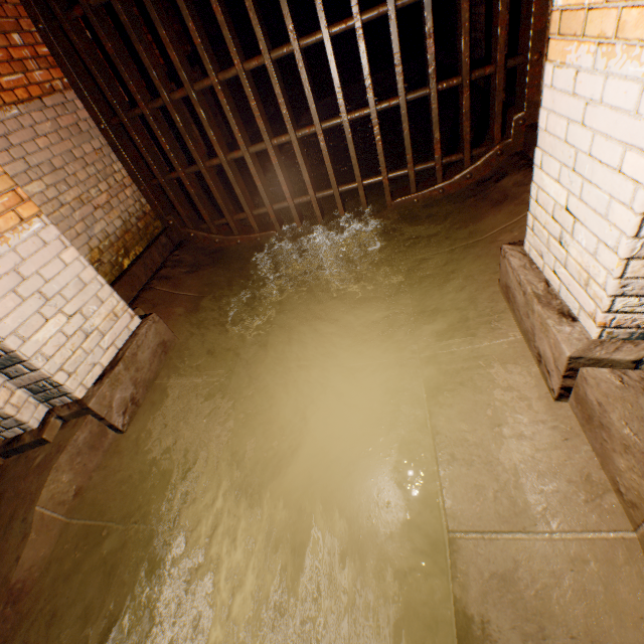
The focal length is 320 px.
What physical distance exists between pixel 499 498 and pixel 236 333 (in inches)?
97.7

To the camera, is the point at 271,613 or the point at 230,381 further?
the point at 230,381

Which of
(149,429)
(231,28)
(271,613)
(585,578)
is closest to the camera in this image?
(585,578)

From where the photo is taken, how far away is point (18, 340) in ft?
6.86

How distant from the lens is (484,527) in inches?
59.1

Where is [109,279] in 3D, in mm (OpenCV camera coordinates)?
(-2348, -472, 3553)

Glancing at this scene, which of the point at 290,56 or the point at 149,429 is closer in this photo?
the point at 149,429

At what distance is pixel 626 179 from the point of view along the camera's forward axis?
3.75 feet

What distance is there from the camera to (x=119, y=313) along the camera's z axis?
110 inches

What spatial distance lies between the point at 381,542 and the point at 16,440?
2.58 m

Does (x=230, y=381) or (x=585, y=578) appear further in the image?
(x=230, y=381)

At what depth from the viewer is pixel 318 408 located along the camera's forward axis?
2424 millimetres

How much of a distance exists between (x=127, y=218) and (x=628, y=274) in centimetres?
457

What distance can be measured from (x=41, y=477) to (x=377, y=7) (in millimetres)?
4531

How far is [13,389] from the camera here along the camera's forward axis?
2.25 m

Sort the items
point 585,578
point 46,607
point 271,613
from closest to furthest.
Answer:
point 585,578, point 271,613, point 46,607

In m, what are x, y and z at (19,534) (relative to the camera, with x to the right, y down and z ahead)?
(-1.82, 1.28, 1.94)

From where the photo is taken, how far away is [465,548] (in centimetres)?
147

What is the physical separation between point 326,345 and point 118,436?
6.00ft

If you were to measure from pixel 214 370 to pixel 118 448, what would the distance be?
0.91 m

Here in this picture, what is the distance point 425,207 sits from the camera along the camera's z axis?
3855 millimetres

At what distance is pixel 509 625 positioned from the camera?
4.12 feet

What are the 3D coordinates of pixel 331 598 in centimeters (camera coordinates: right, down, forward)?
(5, 136, 159)
